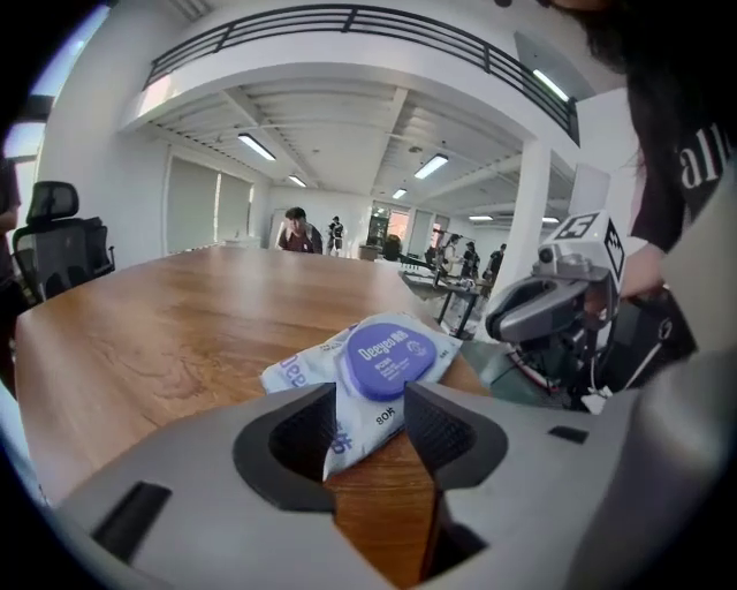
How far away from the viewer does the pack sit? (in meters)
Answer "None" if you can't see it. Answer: 0.155 metres.
